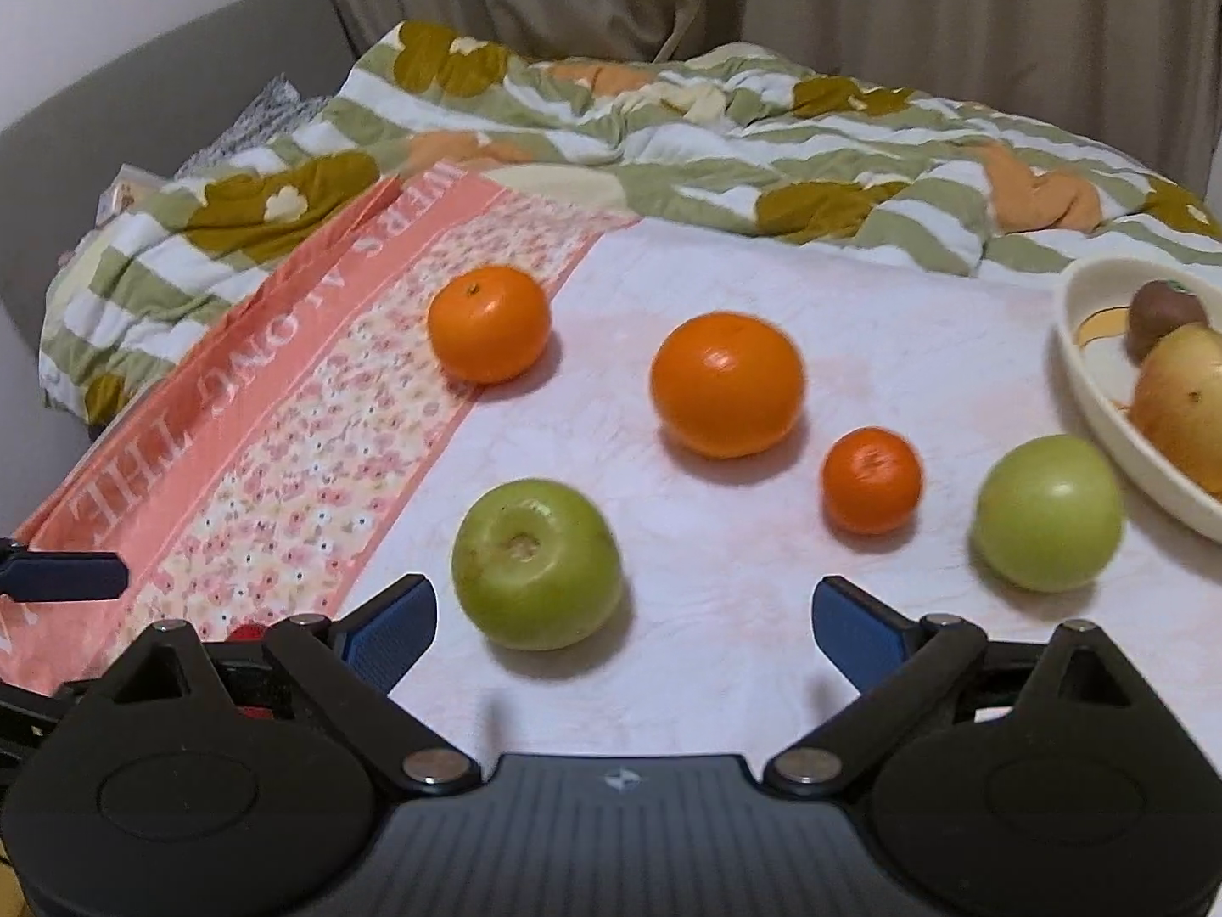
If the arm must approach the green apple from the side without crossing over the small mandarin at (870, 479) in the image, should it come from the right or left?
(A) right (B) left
B
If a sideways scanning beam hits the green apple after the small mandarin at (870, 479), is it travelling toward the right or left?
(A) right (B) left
B
